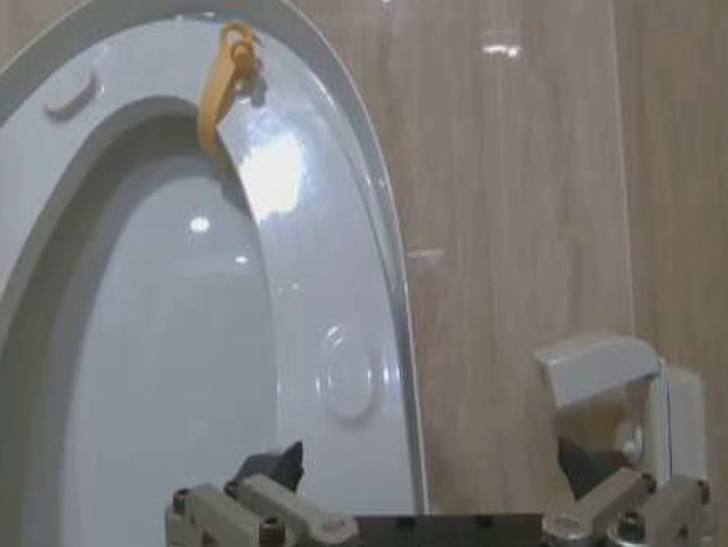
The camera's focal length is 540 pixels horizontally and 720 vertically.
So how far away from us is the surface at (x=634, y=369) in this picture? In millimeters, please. approx. 481 millimetres
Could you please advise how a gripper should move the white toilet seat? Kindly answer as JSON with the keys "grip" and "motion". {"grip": "hold it gently but securely near its free end, away from the hinges", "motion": "swing it slowly about its hinges and do not let it drop"}
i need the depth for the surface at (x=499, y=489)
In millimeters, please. approx. 582 millimetres
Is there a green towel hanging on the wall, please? No, there is no green towel in view.
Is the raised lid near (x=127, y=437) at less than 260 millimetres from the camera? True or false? false
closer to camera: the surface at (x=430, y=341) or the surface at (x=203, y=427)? the surface at (x=203, y=427)
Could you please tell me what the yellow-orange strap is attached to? The yellow-orange strap is attached to the white toilet seat ring.
